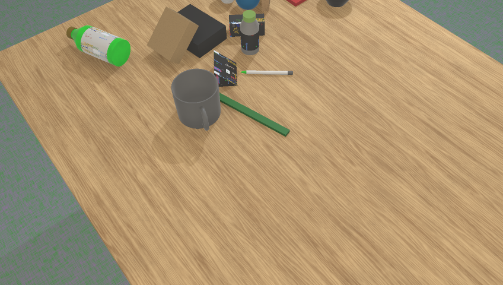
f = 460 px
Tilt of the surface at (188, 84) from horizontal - 89 deg
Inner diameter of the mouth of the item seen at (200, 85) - 3.7 inches
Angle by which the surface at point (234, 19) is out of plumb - 90 deg
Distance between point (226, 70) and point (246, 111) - 5.0 inches
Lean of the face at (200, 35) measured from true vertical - 90 deg
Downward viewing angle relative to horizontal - 54 deg
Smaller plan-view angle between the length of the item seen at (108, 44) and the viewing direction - 59 deg
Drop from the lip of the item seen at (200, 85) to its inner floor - 3.3 inches
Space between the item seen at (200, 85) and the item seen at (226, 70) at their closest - 1.3 inches
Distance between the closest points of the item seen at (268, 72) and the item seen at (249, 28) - 2.3 inches
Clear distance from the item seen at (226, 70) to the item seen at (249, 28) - 1.5 inches
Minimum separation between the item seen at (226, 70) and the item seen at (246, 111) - 0.6 inches
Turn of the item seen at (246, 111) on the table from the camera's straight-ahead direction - 53 deg
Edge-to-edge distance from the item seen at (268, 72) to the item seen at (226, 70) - 0.3 inches
